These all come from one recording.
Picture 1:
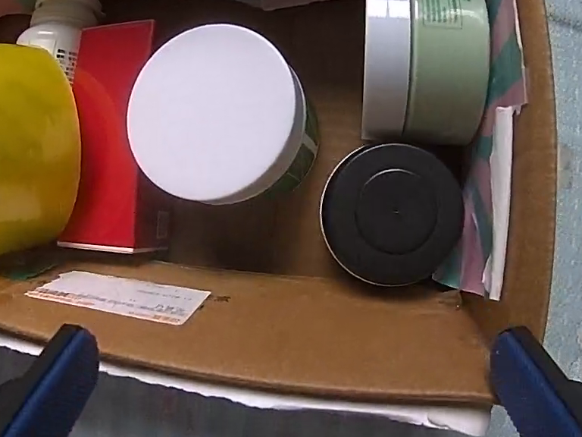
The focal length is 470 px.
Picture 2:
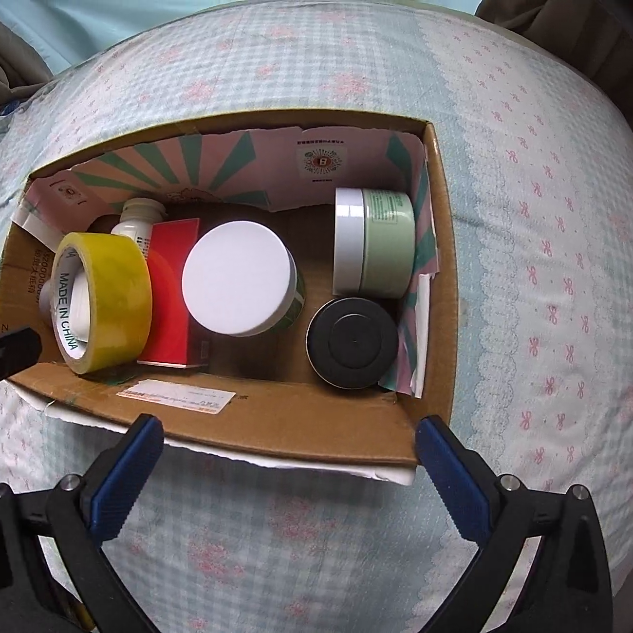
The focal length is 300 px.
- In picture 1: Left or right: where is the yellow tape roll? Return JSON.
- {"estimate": "left"}
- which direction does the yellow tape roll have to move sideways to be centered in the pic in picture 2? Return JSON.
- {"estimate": "right"}
